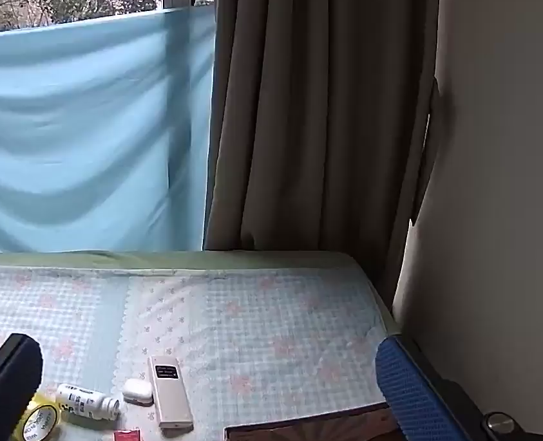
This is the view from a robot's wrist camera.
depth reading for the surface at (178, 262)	0.978 m
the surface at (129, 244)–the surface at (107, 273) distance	0.345 m
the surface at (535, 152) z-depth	0.607 m
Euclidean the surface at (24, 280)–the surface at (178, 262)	0.401 m
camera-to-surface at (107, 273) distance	0.901 m
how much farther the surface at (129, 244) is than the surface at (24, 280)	0.401 m
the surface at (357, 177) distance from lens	1.064 m
